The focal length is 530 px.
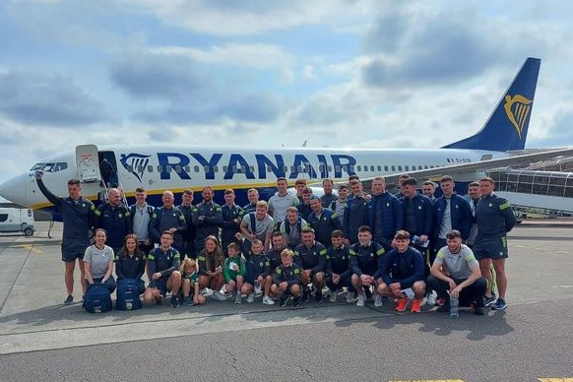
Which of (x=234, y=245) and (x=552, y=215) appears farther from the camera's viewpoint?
(x=552, y=215)

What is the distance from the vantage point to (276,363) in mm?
5276

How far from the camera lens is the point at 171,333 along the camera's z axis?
258 inches

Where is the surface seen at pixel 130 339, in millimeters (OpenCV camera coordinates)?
(-1842, 1749, 6282)

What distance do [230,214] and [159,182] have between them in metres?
9.32

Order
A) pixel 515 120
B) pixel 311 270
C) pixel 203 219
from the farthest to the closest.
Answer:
pixel 515 120, pixel 203 219, pixel 311 270

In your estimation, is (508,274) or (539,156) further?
(539,156)

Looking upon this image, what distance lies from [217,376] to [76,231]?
490 centimetres

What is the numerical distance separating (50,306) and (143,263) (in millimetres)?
1525

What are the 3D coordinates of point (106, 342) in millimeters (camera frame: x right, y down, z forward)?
(-2082, 1751, 6164)

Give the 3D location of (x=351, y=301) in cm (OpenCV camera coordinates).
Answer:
(104, 176, 844)

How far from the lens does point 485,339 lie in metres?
6.15

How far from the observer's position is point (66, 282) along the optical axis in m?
8.71

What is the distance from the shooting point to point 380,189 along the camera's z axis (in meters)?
9.01

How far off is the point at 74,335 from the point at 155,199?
12.7 meters

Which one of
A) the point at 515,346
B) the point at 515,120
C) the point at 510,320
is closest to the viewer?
the point at 515,346

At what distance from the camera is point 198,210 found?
1013 centimetres

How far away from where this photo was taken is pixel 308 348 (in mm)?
5831

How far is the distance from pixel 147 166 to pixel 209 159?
2476 mm

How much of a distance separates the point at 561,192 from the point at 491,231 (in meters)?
41.4

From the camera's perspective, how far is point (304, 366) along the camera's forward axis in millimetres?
5174

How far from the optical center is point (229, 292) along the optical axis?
8.97 meters

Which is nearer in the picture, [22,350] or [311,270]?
[22,350]
